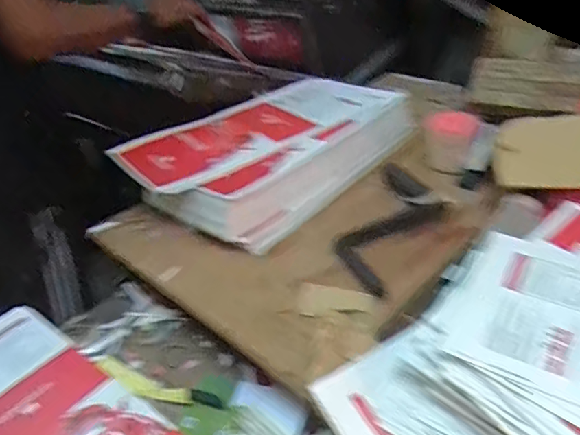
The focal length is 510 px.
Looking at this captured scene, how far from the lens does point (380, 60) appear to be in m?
1.111

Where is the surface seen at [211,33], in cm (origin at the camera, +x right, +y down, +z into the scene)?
(-16.4, -38.4, 105.3)

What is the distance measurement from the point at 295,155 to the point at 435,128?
8.53 inches

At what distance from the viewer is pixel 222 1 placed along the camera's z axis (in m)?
1.385

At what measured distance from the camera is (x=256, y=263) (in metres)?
0.599

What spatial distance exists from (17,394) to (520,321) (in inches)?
19.38

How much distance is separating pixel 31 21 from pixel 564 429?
0.849 metres

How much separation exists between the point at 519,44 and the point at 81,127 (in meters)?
0.877

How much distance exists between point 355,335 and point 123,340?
30.7 centimetres

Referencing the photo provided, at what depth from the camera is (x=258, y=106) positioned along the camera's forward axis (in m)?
0.861

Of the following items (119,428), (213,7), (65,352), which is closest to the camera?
(119,428)

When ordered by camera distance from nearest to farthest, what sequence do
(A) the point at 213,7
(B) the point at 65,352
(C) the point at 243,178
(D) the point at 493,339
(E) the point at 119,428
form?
(D) the point at 493,339 < (E) the point at 119,428 < (B) the point at 65,352 < (C) the point at 243,178 < (A) the point at 213,7

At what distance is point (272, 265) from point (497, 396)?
0.284m

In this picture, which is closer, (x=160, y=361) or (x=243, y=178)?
(x=160, y=361)

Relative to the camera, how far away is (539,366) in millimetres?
391

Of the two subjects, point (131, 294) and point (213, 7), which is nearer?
point (131, 294)

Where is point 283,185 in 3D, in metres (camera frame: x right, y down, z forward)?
(-0.009, -0.042, 0.667)

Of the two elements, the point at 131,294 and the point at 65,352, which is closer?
the point at 65,352

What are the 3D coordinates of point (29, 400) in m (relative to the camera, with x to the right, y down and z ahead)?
(-0.265, 0.186, 0.513)

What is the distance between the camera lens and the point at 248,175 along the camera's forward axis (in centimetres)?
65.7

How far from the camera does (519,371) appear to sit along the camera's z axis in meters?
0.391

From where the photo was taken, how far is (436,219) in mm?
622

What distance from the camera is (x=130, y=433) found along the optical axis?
47.2 centimetres
